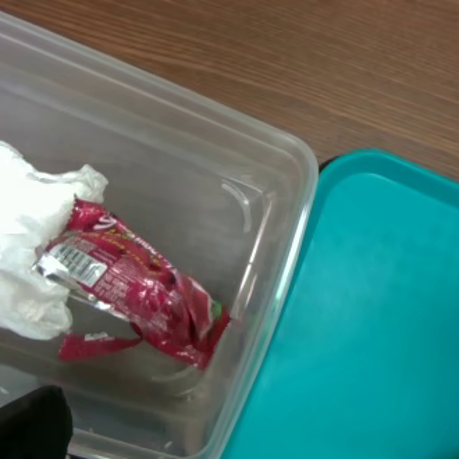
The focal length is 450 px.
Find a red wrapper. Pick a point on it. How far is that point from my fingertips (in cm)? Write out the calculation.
Where the fingertips would meet: at (282, 411), depth ≈ 9.5 cm
Red wrapper: at (105, 258), depth ≈ 25.1 cm
Forward = object depth - fingertip depth = 25.1 - 9.5 = 15.6 cm
Right of the fingertips ≈ -10.0 cm
Down from the fingertips ≈ -3.0 cm
Straight-line distance = sqrt(forward^2 + right^2 + down^2) = sqrt(15.6^2 + (-10.0)^2 + (-3.0)^2) = 18.8 cm
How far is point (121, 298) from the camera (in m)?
0.26
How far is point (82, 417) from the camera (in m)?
0.29
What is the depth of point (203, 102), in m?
0.23
